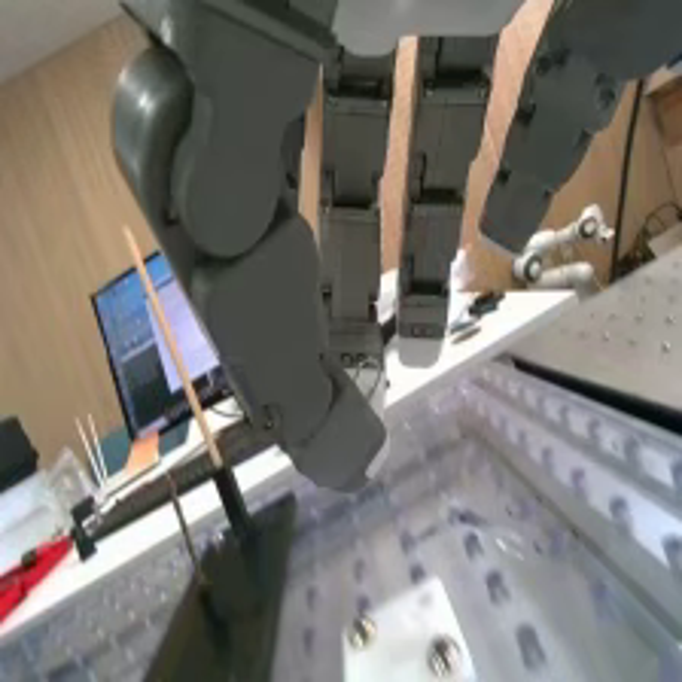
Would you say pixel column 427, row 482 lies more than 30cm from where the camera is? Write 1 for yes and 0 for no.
0
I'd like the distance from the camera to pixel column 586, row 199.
272.1cm
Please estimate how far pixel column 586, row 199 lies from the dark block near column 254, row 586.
308.9cm
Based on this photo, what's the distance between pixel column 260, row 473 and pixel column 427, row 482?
48.4cm
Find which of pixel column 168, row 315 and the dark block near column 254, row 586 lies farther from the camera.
pixel column 168, row 315
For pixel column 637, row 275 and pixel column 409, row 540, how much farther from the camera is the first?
15.6cm
